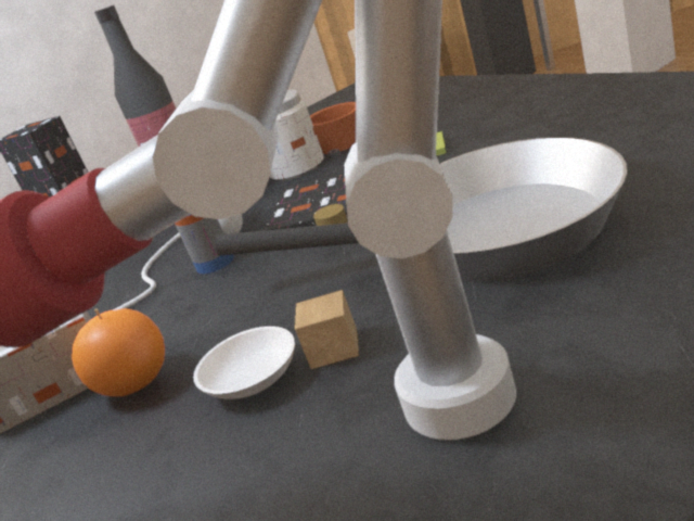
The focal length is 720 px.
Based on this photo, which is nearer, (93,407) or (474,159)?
(93,407)

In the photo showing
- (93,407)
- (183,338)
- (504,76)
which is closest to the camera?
(93,407)

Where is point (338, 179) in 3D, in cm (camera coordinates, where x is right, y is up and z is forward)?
(-1.1, 10.8, 95.5)

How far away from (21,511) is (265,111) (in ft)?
1.277

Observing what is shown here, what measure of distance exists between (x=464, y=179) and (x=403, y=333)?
14.39 inches

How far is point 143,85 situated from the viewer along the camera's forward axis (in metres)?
1.027

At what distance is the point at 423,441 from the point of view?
0.486m

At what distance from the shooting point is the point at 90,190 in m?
0.399

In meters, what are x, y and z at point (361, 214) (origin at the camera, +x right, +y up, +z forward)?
(0.008, 0.026, 0.406)

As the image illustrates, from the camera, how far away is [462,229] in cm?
73.6

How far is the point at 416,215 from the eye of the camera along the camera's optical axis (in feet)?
1.336

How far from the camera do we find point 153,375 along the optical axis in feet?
2.128

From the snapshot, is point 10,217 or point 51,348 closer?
point 10,217

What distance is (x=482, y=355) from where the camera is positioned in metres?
0.491

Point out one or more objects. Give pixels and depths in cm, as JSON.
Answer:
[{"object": "bowl", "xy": [245, 363], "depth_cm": 63.9}, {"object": "pan", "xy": [498, 208], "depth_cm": 75.1}, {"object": "block", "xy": [326, 329], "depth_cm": 58.8}]

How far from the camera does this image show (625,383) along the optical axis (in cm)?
47.5

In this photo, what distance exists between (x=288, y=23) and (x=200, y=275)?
1.752 feet

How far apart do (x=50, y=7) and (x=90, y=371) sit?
2.872 ft
